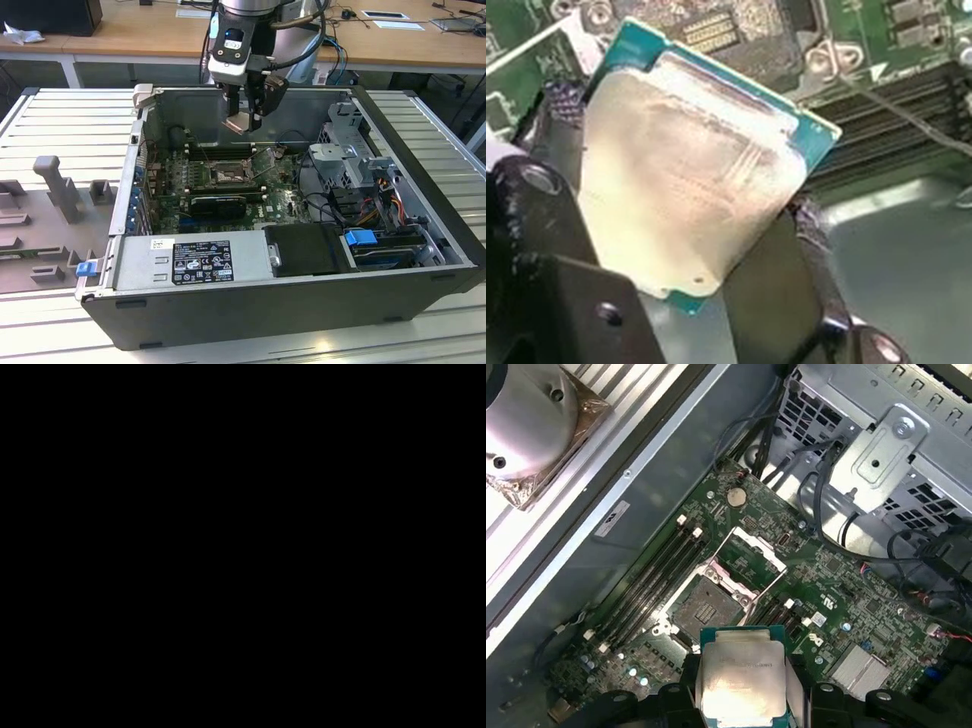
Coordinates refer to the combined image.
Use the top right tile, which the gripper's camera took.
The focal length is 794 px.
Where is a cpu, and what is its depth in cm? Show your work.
Pixel: (692, 187)
Edges: (583, 121), (769, 224)
Apparent size = √((769 − 583)² + (224 − 121)²) = 213 px
Real size ≈ 4.1 cm
Distance = focal length × real size ÷ apparent size = 794 × 4.1 ÷ 213 = 15.3 cm
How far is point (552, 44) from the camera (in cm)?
29.8
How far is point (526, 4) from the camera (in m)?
0.290
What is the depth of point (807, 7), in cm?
28.6
